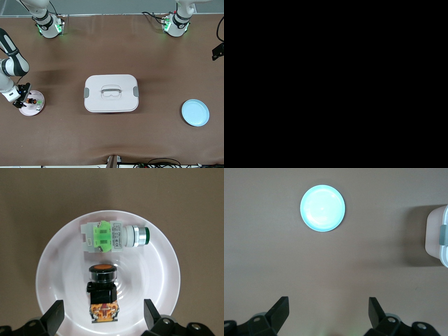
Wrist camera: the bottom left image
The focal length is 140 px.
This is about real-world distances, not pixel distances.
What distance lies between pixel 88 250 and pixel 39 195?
0.095m

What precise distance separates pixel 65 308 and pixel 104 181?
177 millimetres

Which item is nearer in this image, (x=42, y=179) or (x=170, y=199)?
(x=42, y=179)

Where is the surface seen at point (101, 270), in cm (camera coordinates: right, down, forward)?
(-1.3, 2.1, 15.6)

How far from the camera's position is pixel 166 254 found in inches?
7.24

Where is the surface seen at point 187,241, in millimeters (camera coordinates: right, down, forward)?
(110, -16, 197)

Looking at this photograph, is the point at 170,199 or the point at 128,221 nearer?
the point at 128,221

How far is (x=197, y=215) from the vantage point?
0.643 feet

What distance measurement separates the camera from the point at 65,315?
18.1cm

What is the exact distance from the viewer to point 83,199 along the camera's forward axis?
0.177m

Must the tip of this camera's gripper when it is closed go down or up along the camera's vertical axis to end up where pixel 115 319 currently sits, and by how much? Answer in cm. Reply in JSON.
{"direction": "down", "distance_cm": 2.2}

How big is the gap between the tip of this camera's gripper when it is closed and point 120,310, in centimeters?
3.9

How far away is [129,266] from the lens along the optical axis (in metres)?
0.185

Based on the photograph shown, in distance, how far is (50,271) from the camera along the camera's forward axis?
17.2 cm

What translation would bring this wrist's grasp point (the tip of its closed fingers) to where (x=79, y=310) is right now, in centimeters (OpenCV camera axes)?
(-3.4, 1.9, 1.9)

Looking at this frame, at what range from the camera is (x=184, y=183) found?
7.50 inches

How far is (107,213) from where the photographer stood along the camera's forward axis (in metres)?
0.166

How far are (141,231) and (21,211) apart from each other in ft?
0.500

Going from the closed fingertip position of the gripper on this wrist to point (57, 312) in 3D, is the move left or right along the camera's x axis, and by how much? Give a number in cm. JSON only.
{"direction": "left", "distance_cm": 4.4}

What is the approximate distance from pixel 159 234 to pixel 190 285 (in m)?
0.096

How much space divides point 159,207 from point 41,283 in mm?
185

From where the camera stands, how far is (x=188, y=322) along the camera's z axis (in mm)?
206

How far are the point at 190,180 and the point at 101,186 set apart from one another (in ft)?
0.419

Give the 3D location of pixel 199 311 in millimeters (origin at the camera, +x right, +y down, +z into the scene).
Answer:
(133, 90, 207)
